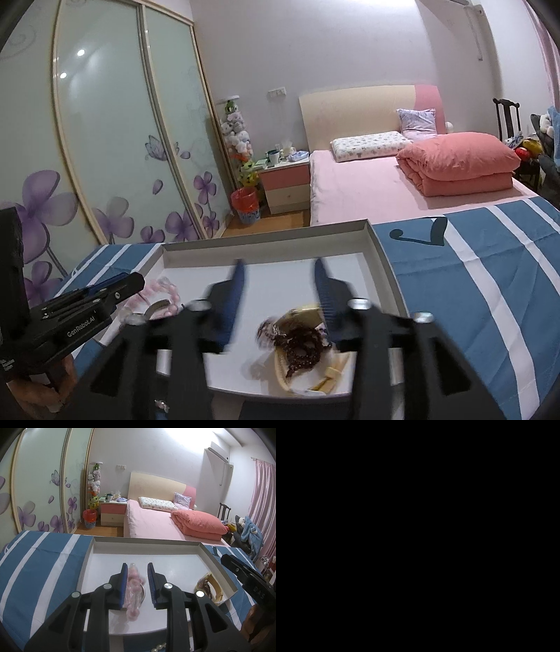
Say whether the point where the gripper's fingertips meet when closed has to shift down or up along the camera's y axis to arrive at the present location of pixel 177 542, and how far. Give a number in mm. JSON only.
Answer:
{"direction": "up", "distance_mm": 27}

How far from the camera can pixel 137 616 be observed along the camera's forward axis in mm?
132

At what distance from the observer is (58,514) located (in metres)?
1.045

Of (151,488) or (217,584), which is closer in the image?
(217,584)

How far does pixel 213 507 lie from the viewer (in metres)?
2.249

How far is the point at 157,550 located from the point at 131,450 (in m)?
2.073

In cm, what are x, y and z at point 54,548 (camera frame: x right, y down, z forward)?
(-22.6, 2.2, 22.1)

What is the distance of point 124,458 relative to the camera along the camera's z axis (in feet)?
4.999

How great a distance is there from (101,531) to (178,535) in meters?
1.225

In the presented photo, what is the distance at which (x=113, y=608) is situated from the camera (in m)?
0.063

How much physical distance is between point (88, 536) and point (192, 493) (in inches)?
93.14

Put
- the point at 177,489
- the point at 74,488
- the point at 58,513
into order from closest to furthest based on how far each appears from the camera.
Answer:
the point at 58,513 < the point at 74,488 < the point at 177,489

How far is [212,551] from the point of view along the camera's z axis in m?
0.334

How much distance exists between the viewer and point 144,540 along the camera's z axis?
10.61 inches

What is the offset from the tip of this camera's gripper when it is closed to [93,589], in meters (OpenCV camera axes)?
(-0.077, 0.052, 0.029)

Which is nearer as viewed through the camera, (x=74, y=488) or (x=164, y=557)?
(x=164, y=557)

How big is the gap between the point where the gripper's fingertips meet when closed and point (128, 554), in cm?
12.8

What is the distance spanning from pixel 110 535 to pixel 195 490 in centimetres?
204.1

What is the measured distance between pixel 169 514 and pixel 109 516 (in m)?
1.012

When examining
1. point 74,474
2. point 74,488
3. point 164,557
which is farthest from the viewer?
point 74,488

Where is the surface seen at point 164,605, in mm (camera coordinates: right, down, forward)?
(20, 47, 64)

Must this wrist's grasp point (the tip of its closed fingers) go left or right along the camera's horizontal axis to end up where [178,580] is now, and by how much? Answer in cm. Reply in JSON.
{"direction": "right", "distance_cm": 9.0}

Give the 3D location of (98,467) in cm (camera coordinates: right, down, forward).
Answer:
(-67.9, -127.2, 143.6)

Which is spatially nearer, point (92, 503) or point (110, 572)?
point (110, 572)

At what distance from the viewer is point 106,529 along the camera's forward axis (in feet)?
5.848

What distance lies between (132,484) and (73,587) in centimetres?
197.9

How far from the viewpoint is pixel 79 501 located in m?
1.641
